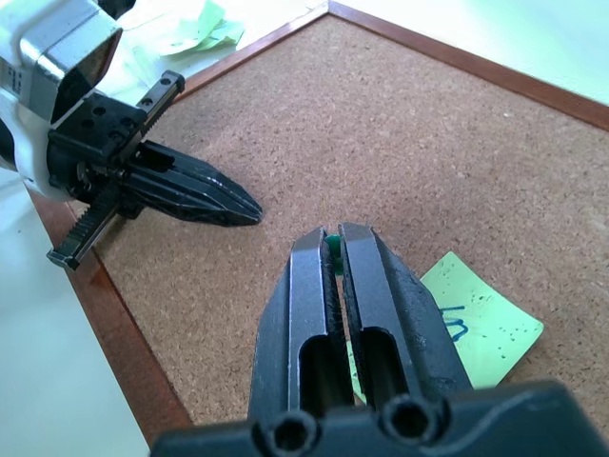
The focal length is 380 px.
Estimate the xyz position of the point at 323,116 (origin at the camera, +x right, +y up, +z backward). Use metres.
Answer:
(0.015, 0.077, -0.255)

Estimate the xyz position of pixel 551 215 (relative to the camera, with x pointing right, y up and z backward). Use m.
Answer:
(0.125, 0.007, -0.186)

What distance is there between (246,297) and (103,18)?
13.2cm

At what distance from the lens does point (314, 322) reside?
0.067m

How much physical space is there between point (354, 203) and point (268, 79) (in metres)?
0.141

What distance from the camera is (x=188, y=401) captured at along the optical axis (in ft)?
0.527

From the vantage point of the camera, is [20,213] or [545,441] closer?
[545,441]

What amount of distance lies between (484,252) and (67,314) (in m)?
0.215

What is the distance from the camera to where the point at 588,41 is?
265 millimetres

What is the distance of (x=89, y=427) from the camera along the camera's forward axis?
0.528 ft

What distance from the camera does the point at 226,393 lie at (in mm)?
161

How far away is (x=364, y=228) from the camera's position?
94 mm

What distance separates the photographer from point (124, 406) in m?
0.165

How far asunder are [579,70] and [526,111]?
5.8 centimetres

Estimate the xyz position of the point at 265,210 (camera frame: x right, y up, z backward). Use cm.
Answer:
(-2.1, 1.1, -21.6)

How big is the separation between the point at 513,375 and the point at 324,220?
0.366 ft

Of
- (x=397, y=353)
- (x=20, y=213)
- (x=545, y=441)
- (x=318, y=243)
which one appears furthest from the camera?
(x=20, y=213)

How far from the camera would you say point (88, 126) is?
0.589 feet

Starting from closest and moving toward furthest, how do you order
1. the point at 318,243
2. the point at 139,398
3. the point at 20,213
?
the point at 318,243, the point at 139,398, the point at 20,213

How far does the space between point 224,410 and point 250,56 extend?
0.268 metres

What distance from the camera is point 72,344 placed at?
18.6 cm

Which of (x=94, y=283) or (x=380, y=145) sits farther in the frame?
(x=380, y=145)
